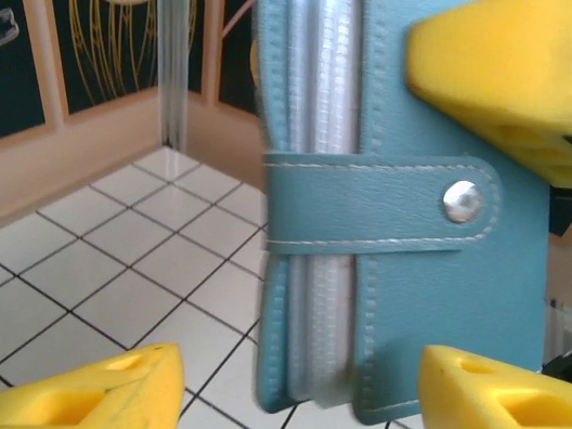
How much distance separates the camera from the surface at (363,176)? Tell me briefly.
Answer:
Roughly 9.2 cm from the viewpoint.
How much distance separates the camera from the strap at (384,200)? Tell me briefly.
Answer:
About 9.4 cm from the camera.
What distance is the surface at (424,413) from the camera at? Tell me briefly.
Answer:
Roughly 8.9 cm.
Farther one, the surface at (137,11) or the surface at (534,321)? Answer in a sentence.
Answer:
I think the surface at (137,11).
